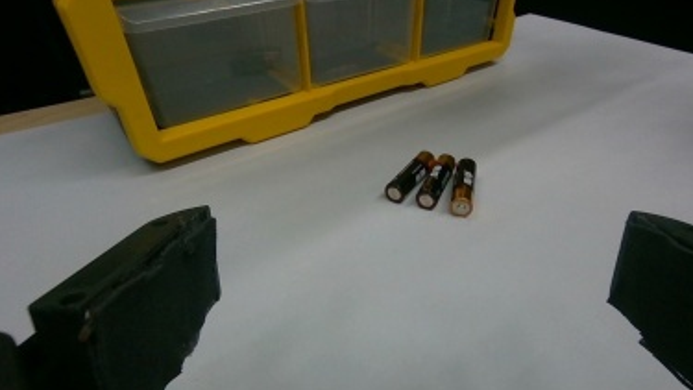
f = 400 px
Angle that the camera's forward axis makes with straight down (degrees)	53
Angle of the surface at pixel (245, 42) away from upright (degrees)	3
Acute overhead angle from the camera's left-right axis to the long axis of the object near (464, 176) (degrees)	72
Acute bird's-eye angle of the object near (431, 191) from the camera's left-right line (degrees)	61
